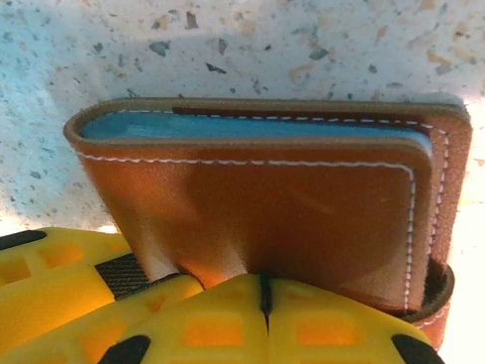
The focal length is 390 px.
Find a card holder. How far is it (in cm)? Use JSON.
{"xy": [330, 195], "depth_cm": 6.8}
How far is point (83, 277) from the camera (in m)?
0.102
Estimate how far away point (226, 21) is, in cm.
7.0
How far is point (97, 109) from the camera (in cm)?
8.6
